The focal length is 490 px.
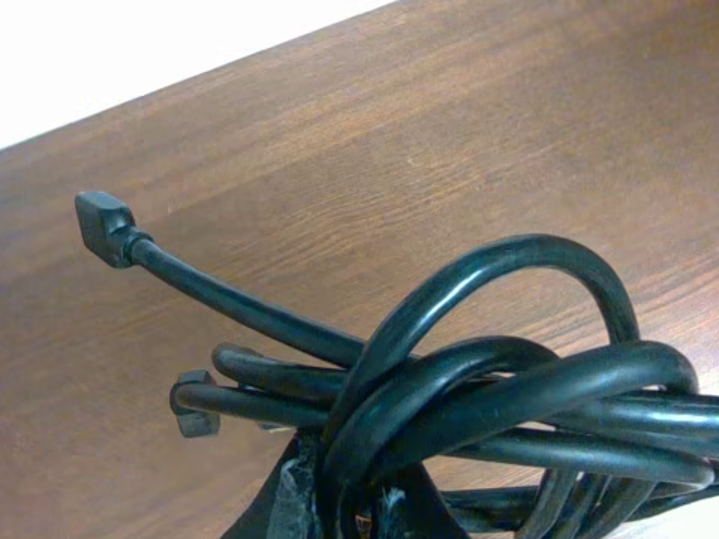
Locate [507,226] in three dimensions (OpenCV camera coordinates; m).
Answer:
(0.136, -0.040, 0.450)

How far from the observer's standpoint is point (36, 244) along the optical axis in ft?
1.505

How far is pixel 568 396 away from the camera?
0.233 ft

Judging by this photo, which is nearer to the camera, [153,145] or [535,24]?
[153,145]

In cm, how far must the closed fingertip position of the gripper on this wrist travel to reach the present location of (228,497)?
33.6

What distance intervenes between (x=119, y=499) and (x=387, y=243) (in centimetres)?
30.6

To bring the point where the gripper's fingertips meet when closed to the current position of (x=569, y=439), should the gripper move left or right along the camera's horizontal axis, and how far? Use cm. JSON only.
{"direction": "right", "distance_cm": 3.6}

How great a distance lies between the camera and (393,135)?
0.487m

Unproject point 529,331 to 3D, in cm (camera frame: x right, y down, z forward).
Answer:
(14.6, 5.3, 41.7)

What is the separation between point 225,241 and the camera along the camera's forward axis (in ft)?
1.489

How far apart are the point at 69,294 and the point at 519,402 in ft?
1.539

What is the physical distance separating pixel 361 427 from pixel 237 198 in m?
0.425

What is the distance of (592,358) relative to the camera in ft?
0.238

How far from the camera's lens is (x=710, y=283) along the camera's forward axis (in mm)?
427

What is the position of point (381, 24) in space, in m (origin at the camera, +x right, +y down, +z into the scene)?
(0.024, -0.271, 0.536)

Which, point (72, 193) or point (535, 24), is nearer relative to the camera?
point (72, 193)

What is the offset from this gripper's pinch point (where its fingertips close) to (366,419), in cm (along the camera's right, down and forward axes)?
(0.2, -1.2, -2.4)

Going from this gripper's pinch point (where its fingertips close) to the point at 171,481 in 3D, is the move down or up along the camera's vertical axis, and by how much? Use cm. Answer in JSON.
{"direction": "down", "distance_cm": 13.5}

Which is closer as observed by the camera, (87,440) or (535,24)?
(87,440)

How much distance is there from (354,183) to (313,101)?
107 millimetres

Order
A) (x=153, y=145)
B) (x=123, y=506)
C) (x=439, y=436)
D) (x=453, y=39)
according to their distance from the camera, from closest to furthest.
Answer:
(x=439, y=436) → (x=123, y=506) → (x=153, y=145) → (x=453, y=39)

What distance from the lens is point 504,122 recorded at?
19.26 inches

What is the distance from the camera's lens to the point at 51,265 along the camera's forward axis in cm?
45.1

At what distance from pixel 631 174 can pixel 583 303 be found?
144 mm

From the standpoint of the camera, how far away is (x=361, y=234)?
0.452m

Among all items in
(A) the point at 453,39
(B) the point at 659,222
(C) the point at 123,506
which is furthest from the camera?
(A) the point at 453,39

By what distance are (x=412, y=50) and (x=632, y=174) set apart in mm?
259
